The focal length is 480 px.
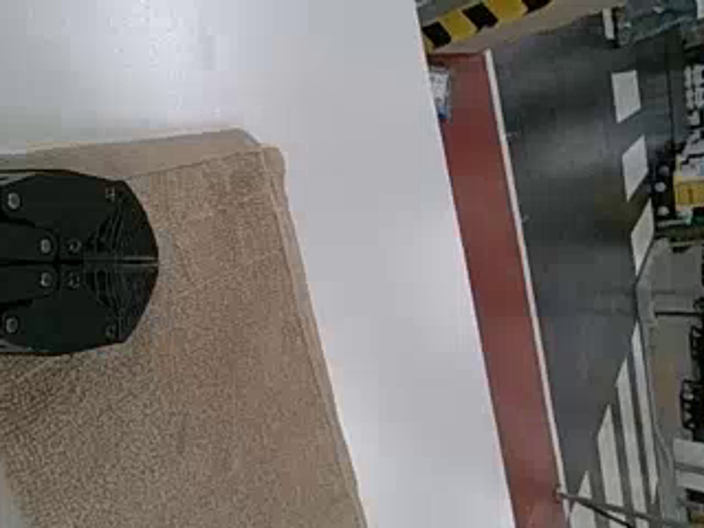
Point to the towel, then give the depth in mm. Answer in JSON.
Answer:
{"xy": [214, 353], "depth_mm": 233}

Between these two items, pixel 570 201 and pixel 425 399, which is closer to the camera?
pixel 425 399

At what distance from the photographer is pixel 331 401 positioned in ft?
0.983

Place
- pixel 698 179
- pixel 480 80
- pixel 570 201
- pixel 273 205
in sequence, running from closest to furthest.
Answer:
pixel 273 205, pixel 480 80, pixel 570 201, pixel 698 179

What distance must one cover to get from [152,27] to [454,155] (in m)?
2.219

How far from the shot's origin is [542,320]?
3214mm

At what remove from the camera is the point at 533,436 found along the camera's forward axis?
2966 mm

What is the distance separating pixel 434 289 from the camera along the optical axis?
0.410m

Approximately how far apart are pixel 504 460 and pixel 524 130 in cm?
202.2

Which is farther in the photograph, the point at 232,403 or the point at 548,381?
the point at 548,381

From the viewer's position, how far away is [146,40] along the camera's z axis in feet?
0.695

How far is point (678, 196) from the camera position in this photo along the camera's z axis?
7560mm

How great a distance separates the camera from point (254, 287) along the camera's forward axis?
254 mm

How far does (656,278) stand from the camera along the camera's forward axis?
6911mm

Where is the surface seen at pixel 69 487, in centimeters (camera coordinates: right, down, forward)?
(-11.2, 8.8, 17.9)

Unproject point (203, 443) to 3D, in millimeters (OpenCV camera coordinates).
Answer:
(-72, 87, 227)

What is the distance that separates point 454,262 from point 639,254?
6973 mm

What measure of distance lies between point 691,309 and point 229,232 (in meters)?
7.085
